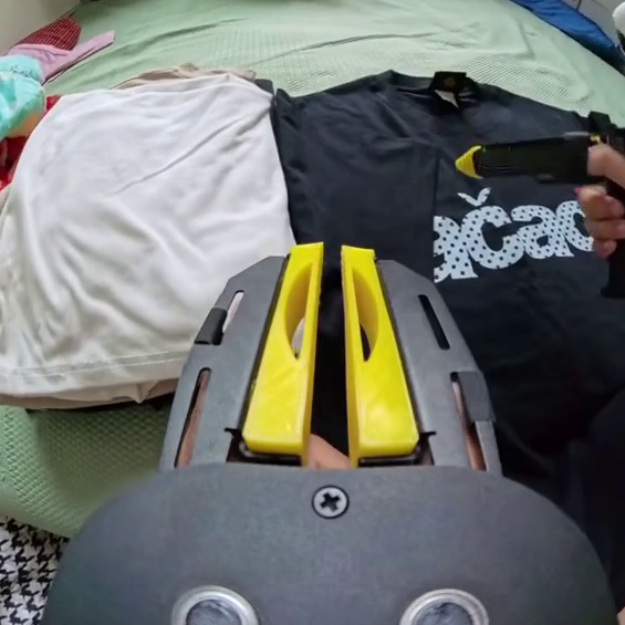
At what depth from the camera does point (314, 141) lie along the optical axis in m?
0.373

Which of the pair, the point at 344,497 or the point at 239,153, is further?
the point at 239,153

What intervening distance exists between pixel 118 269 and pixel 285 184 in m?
0.188

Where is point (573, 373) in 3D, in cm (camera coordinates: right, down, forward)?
(28.7, 7.9, 27.0)

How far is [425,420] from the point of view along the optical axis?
6.8cm

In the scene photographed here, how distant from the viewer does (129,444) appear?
0.271 meters

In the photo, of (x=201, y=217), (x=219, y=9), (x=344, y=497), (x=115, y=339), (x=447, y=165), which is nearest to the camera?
(x=344, y=497)

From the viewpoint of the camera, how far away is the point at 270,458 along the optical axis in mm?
68

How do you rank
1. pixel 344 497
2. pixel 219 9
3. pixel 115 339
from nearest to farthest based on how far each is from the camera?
pixel 344 497
pixel 115 339
pixel 219 9

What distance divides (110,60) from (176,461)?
98.1cm

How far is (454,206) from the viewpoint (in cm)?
35.0

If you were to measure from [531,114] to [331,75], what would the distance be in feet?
1.276

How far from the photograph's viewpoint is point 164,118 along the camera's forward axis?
0.926ft

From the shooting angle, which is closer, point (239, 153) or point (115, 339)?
point (115, 339)

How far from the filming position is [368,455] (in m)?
0.066

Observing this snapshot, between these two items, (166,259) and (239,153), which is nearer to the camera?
(166,259)

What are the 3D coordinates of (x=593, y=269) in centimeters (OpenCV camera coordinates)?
(37.7, -4.4, 30.9)

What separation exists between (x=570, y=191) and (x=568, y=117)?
8.80 inches

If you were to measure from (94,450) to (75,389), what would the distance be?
117mm

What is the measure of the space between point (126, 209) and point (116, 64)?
0.695m

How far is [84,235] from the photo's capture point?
0.699 ft

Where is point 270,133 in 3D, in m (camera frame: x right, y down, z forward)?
(-0.052, -0.205, 0.320)

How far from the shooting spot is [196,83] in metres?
0.309
